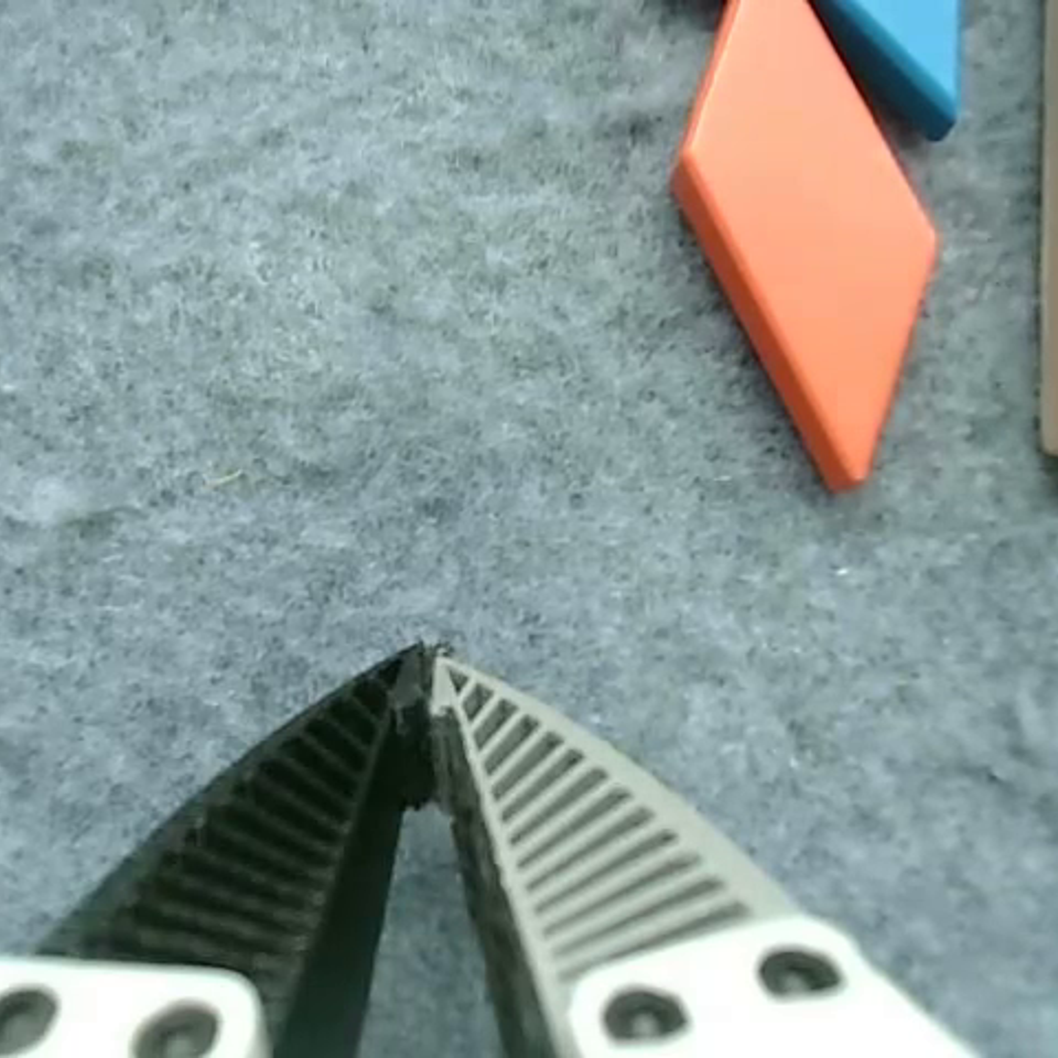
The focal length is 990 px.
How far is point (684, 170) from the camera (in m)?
0.128
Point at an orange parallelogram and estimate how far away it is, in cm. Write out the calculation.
Location: (805, 232)
Edge pixels: (719, 281), (906, 182)
Size in the image = sqrt((906 - 719)^2 + (281 - 182)^2) = 212 px
Real size: about 2.6 cm
Distance = focal length * real size / size in the image = 990 * 2.6 / 212 = 12.1 cm
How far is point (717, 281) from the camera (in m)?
0.136
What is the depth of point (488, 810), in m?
0.096
